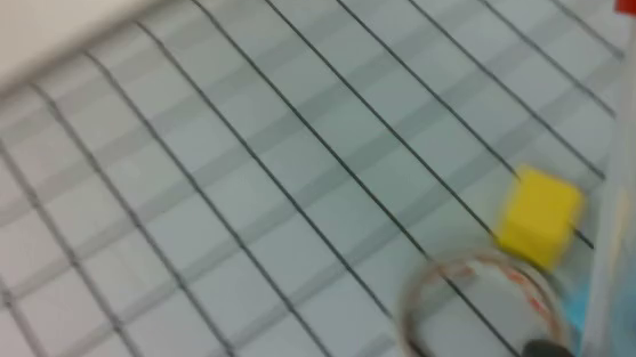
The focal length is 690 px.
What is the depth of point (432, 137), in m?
0.440
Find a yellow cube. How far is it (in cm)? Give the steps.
Position in the image: (541, 214)
Endpoints: (523, 256), (554, 178)
Size in pixels = √((554 - 523)² + (256 - 178)²) = 84 px
Real size ≈ 4.8 cm
Depth = focal length × real size / size in pixels = 690 × 4.8 / 84 = 39.4 cm
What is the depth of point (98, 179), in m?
0.427
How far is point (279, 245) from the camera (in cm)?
40.3
